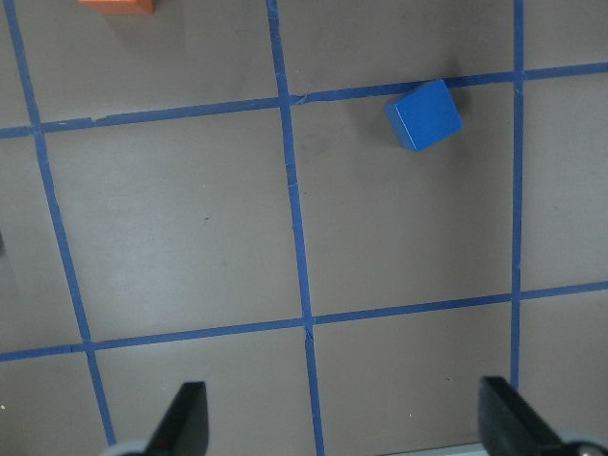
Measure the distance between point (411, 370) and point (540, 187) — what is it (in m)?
0.252

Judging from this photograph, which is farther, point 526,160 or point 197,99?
point 526,160

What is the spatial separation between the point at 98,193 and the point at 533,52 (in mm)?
461

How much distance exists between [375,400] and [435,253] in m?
0.193

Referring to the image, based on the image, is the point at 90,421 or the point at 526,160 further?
the point at 90,421

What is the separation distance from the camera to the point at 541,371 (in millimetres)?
535

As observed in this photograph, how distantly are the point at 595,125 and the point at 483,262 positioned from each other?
0.182 meters

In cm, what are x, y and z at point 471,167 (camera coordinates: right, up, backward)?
(17.7, 6.3, -46.9)

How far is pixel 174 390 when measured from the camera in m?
0.516

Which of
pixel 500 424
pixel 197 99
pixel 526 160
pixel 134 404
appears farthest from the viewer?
pixel 134 404

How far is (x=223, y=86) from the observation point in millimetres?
439

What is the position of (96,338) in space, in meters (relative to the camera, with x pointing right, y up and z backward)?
(-0.229, -0.122, -0.494)

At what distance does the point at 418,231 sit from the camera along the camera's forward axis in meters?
0.483

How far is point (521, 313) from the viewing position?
1.685 ft

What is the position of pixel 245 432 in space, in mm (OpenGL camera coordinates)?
(-70, -246, -536)

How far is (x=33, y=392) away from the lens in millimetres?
506

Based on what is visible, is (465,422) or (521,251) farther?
(465,422)

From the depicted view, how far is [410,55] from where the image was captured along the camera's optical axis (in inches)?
17.29

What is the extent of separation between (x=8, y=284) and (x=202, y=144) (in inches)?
10.15

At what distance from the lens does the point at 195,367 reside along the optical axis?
20.09 inches

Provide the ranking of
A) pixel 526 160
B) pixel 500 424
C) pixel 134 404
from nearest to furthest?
pixel 500 424, pixel 526 160, pixel 134 404

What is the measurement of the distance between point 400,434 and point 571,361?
0.736 feet

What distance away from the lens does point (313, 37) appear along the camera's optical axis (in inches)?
16.99
